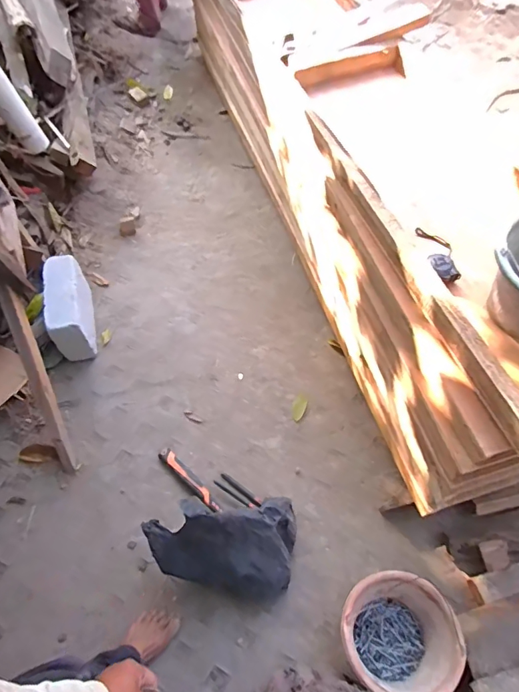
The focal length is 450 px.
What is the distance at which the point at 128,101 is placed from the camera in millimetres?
2110

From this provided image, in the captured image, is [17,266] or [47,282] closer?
[17,266]

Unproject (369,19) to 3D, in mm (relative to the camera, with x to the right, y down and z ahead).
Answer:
(347, -1029, 1487)

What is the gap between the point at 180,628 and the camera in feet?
3.551

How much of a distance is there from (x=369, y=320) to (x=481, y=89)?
1673mm

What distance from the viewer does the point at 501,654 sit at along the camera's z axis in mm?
952

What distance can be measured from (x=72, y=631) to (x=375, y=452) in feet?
3.065

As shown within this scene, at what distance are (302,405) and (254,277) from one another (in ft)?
1.770

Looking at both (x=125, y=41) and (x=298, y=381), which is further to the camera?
(x=125, y=41)

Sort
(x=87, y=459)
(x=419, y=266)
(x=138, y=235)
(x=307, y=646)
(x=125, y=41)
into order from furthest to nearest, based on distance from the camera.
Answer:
(x=125, y=41) → (x=138, y=235) → (x=87, y=459) → (x=307, y=646) → (x=419, y=266)

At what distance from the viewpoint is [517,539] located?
1145 millimetres

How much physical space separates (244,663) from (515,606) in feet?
2.149

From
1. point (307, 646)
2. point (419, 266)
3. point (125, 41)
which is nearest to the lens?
point (419, 266)

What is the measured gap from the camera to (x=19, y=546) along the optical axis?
3.871ft

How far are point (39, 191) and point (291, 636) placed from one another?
5.423ft

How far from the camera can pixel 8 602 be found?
3.643ft

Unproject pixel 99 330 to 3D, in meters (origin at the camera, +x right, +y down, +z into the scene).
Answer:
(-0.538, -0.048, 1.507)

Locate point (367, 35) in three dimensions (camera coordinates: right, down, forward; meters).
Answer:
(0.331, -0.950, 1.443)

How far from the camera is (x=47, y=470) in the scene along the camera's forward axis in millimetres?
1275

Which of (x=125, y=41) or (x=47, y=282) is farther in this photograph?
(x=125, y=41)

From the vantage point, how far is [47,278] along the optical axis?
1.401 metres

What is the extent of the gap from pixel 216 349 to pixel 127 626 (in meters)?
0.826

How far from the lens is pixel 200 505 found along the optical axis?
986mm
